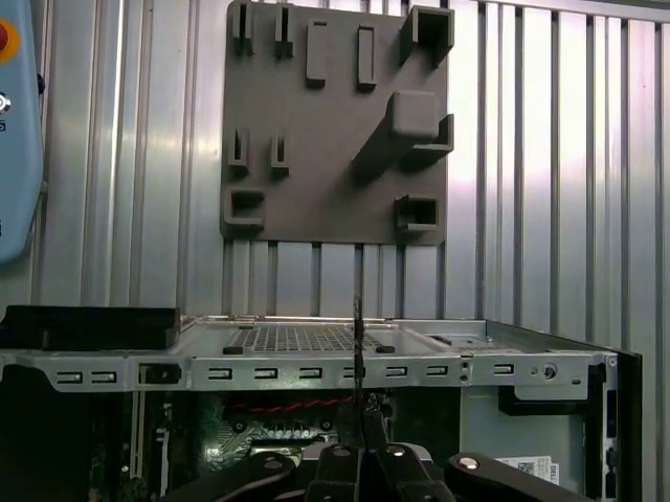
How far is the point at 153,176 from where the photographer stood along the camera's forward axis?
1.184ft

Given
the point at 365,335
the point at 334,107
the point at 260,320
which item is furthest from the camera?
the point at 334,107

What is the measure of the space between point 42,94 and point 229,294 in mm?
234

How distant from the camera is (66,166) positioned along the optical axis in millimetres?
352

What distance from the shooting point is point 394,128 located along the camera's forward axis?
0.799ft

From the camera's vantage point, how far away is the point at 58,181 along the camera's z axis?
13.81 inches

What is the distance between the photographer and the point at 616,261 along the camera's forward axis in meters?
0.41

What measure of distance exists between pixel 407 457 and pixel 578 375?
164 mm

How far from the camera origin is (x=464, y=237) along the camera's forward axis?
0.40 m

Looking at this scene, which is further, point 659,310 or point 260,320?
point 659,310

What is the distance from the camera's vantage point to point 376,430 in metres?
0.13

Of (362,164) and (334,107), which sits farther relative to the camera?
(334,107)

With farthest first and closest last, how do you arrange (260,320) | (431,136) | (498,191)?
(498,191), (260,320), (431,136)

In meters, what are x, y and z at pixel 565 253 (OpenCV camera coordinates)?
(0.229, -0.002, 0.408)

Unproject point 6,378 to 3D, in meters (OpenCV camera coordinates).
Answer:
(-0.155, 0.058, 0.193)

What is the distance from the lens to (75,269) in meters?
0.35

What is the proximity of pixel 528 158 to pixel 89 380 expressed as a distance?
405 millimetres

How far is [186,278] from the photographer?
1.188ft

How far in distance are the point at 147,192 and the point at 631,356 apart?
0.37m

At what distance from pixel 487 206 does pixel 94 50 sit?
1.257 feet

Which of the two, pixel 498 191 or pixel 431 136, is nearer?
pixel 431 136

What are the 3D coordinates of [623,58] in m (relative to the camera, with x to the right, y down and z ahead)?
(0.300, -0.206, 0.426)

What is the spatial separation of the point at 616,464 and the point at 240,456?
273 millimetres
